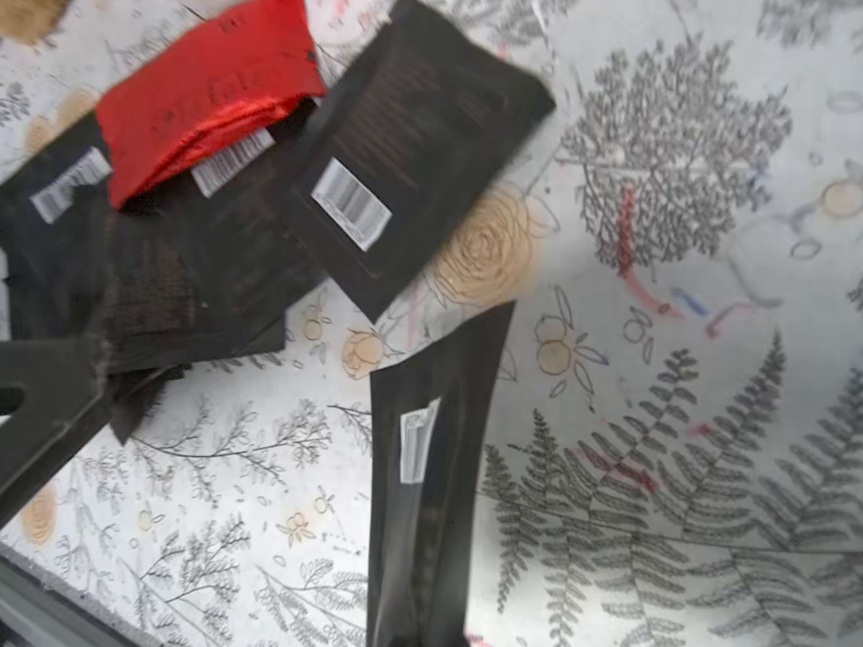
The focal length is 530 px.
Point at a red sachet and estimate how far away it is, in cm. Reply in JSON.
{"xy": [235, 73], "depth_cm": 20.6}
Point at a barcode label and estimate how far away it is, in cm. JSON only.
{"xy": [341, 195], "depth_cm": 19.4}
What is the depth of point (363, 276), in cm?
18.3
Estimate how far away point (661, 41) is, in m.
0.15
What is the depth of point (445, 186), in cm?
17.4
